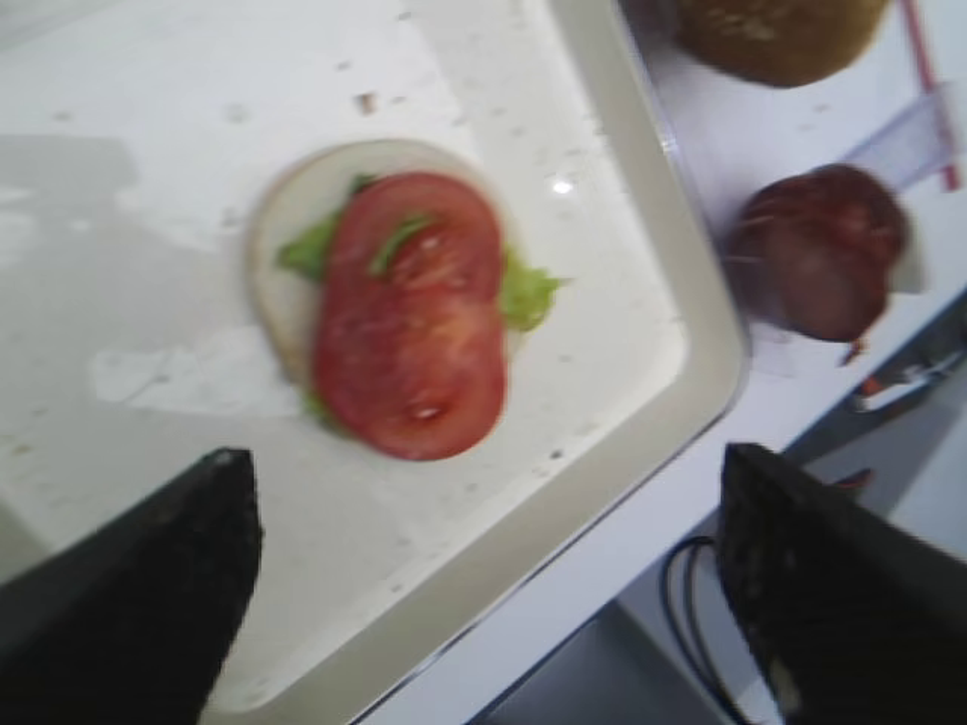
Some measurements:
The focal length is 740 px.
In the pointing direction, the distance still to close between the jaws and the tomato slice is 10.3 centimeters.
The forward distance from the fingertips along the gripper's pointing direction to the tray at (153, 117) is 11.5 centimeters.
With the gripper as reference, the tomato slice sits to the left.
Laterally, the tray at (153, 117) lies away from the gripper tips by 9.3 centimeters left.
In the tool frame, the up-or-down offset from the tool line to the tray at (153, 117) is 4.9 centimeters up.
